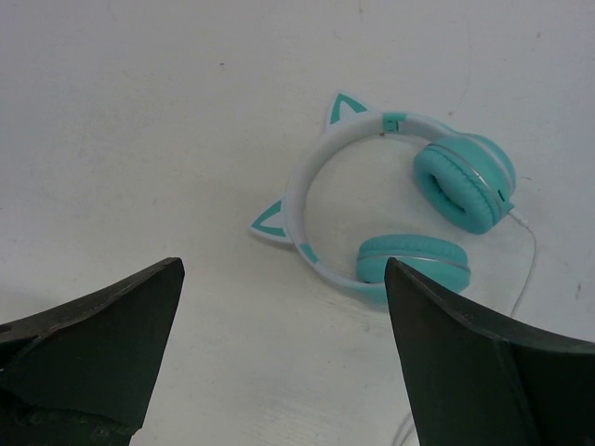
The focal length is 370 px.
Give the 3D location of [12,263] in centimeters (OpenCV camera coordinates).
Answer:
(-31.7, 3.9, 40.0)

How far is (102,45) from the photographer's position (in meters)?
0.463

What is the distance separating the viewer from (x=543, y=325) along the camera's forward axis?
1.027ft

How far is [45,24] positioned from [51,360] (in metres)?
0.589

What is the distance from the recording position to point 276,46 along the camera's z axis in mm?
425

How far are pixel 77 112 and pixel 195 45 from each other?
0.545ft

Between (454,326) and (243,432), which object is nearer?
(454,326)

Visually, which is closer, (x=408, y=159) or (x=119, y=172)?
(x=408, y=159)

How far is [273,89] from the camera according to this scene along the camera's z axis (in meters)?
0.411

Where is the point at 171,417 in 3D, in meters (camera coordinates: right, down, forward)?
(-0.118, 0.176, 0.336)

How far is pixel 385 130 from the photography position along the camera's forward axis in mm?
363

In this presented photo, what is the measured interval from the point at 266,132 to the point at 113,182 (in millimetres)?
182

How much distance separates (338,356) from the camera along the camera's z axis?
330 millimetres

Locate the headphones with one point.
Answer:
(409,258)

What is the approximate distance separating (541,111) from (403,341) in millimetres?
351

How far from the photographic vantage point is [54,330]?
0.248ft

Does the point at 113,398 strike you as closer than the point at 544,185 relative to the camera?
Yes

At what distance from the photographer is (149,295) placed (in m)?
0.119
